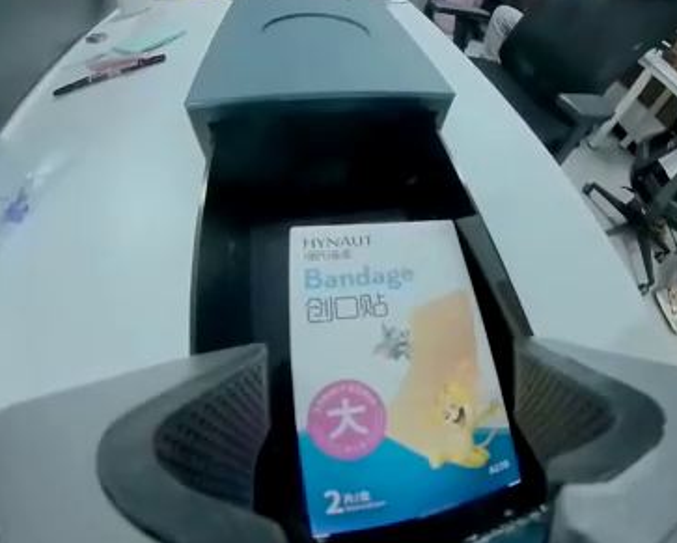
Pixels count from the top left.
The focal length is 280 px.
**Question:** Say the depth of pixel x=385, y=377.
**Answer:** 4.6in

**Question:** Hey, which is nearer the camera, pixel x=472, y=443 or pixel x=323, y=131?
**Answer:** pixel x=472, y=443

**Question:** Which sits further from the lens, pixel x=515, y=161 or pixel x=372, y=247?
**Answer:** pixel x=515, y=161

**Question:** Distance of pixel x=429, y=316 from camera < 10in? (Y/N)
**Answer:** Y

**Question:** how far apart pixel x=429, y=316 and pixel x=372, y=247
**Answer:** 1.7in

**Question:** How far is pixel x=538, y=413 away from pixel x=472, y=443?
**Answer:** 2.0in

